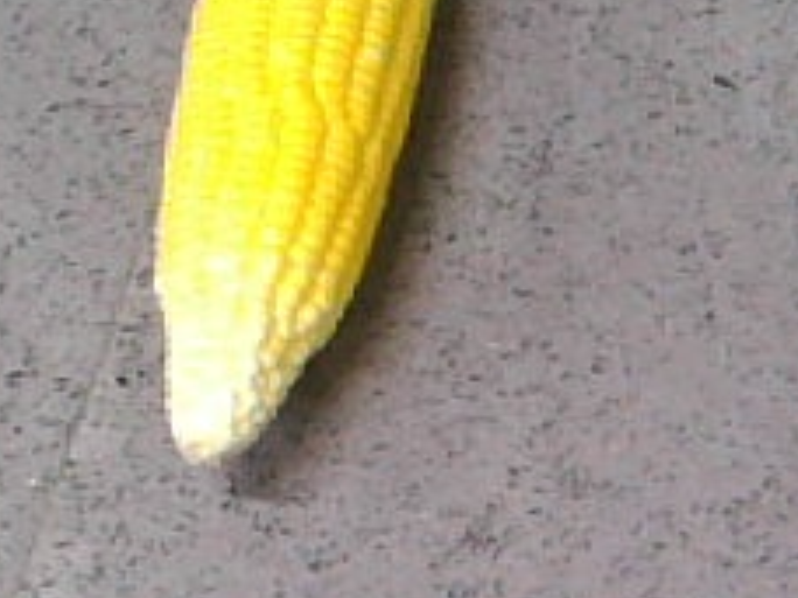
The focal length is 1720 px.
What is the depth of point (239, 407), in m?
0.32
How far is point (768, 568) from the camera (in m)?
0.32
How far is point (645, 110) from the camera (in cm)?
39.5
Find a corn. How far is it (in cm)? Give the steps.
Position in the image: (302, 61)
Endpoints: (179, 90), (401, 139)
Size in the image = √((401 − 179)² + (139 − 90)²) = 227 px
Physical size ≈ 4.6 cm
Distance from the camera = focal length × physical size / size in the image = 1720 × 4.6 / 227 = 34.9 cm
